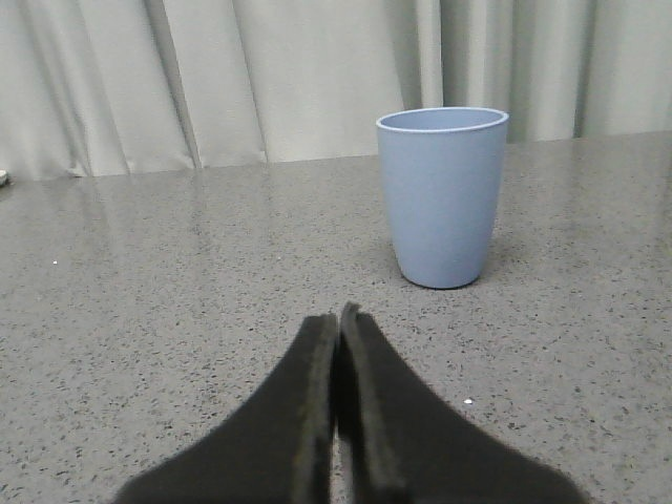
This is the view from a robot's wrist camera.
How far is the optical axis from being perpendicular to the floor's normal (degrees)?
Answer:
around 24 degrees
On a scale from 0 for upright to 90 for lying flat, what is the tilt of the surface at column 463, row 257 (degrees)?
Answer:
around 10 degrees
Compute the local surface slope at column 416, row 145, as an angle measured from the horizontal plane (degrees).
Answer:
around 87 degrees
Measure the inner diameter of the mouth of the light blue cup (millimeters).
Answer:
around 75mm
